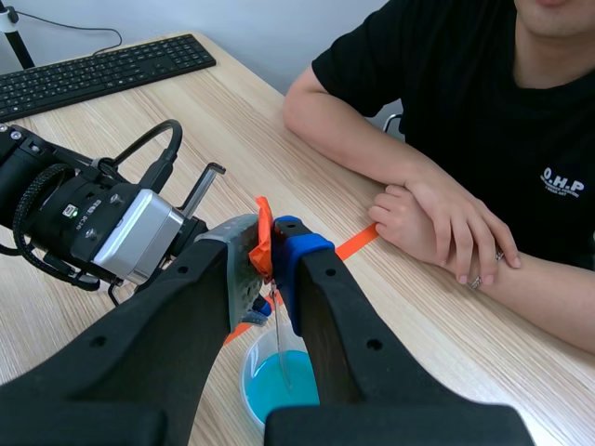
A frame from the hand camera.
Does pixel x=308, y=145 appear closer to the camera than pixel x=57, y=260 in this picture?
no
Pixel x=80, y=144: more than 30 cm from the lens or not?
yes
how far away is pixel x=152, y=32 from the camera in this shot
Give it in centimeters. No need to be exact.
Estimated at 84 cm.
Please estimate how far pixel x=338, y=123 lies from pixel x=308, y=145. Give it in centimeters. No need to be exact.
That's roughly 8 cm.
What's the camera's distance to pixel x=314, y=35? Give it in centimeters. No need to be exact.
82 cm or so.
How far does the camera sit from pixel x=338, y=123? Give it in centimeters. No need to be exact.
About 55 cm from the camera.
what depth is pixel x=498, y=77 at
Give it in centimeters. No need to be exact.
The depth is 45 cm.
